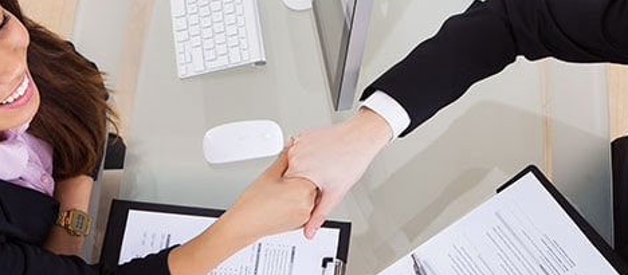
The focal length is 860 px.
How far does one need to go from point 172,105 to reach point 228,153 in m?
0.15

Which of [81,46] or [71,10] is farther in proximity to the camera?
[71,10]

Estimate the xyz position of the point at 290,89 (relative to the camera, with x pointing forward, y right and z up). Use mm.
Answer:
(1437, -40, 81)

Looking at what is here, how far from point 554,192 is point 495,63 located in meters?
0.22

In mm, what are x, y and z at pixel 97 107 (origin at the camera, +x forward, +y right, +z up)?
(1365, -348, 47)

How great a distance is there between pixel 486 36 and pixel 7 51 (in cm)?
68

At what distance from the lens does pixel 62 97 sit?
4.35 ft

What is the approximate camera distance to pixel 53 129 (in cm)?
131

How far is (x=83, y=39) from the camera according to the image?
148cm

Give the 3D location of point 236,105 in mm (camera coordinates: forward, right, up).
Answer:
(1427, -129, 54)

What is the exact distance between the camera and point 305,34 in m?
1.49

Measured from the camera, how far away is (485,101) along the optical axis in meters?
1.39

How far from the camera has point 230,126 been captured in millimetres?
1363

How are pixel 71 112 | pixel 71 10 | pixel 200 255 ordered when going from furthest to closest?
pixel 71 10 > pixel 71 112 > pixel 200 255

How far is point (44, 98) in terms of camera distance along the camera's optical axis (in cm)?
131

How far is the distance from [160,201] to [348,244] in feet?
1.04

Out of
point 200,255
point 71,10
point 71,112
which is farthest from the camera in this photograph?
point 71,10

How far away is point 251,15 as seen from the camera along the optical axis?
1451 mm

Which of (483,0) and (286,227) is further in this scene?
(483,0)

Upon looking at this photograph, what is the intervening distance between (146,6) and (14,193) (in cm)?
47

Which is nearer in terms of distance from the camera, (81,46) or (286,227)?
(286,227)

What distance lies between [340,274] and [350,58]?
30 cm

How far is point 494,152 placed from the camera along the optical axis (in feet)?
4.43
